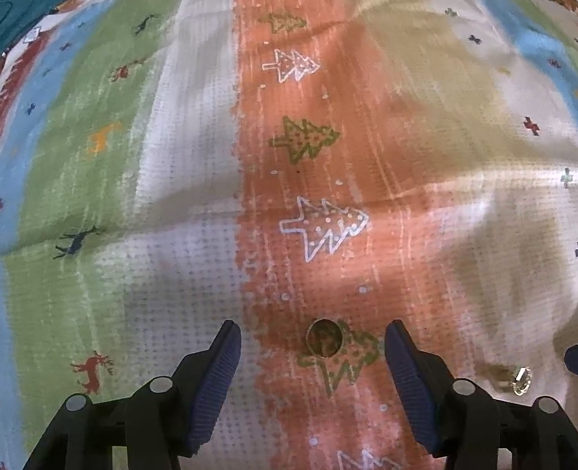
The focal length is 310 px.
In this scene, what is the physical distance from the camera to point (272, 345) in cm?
13.9

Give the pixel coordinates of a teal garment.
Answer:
[7, 2]

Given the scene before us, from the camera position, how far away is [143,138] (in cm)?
18.3

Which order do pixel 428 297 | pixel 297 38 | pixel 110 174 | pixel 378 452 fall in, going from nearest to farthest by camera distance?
pixel 378 452, pixel 428 297, pixel 110 174, pixel 297 38

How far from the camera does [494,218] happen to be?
15.7 cm

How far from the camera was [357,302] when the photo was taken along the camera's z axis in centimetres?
14.7

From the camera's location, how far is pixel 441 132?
0.175 metres

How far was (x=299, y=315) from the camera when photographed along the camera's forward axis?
0.474 ft

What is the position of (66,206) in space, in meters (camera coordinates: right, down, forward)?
(-0.151, -0.021, 0.168)

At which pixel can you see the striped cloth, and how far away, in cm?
(187,202), 16.2 cm

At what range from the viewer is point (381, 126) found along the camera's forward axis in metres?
0.181

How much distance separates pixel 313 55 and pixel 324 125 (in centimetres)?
7.3

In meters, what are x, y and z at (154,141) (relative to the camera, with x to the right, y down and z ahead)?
(-0.088, -0.061, 0.182)

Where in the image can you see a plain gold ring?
[323, 338]

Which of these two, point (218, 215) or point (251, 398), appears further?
point (218, 215)

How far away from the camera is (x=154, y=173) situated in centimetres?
17.3

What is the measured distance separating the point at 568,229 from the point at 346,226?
169mm

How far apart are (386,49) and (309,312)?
0.700 ft

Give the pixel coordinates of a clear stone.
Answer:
[520,378]

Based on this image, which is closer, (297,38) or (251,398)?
(251,398)

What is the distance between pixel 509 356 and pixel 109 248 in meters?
0.232
